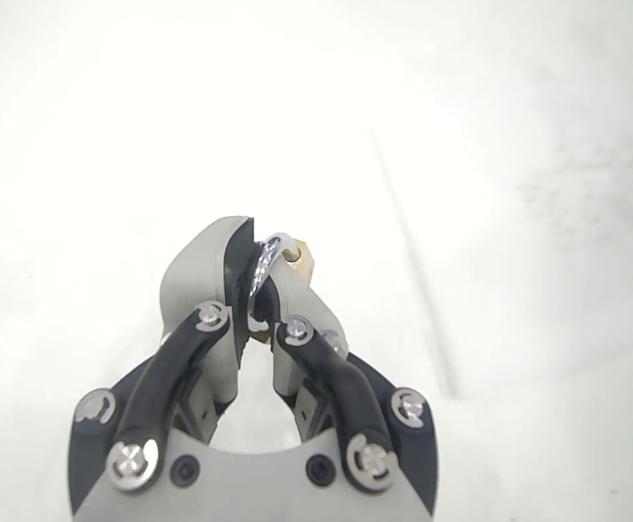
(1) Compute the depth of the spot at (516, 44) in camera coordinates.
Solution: 27.3 centimeters.
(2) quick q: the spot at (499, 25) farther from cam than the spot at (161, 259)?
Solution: Yes.
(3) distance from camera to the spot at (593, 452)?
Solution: 21.4 centimeters.
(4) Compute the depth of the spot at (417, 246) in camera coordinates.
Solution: 21.4 centimeters.
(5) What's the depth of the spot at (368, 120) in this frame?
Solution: 22.6 centimeters.
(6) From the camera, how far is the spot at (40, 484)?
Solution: 14.1 centimeters.
